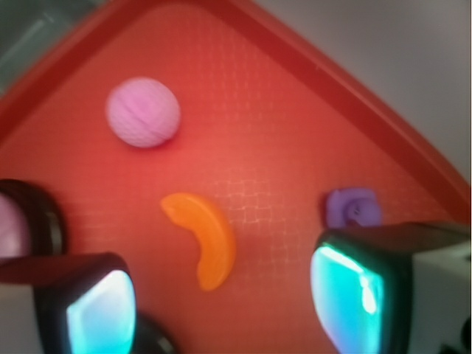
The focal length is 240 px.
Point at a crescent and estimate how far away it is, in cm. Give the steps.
Pixel: (203, 237)
Endpoints: (184, 192), (226, 278)
Size in the image = √((226 − 184)² + (278 − 192)²) = 96 px
True size ≈ 5.3 cm
Distance from the camera = focal length × true size / size in the image = 240 × 5.3 / 96 = 13.2 cm
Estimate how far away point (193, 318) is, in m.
0.136
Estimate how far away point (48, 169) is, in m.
0.152
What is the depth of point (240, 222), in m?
0.147
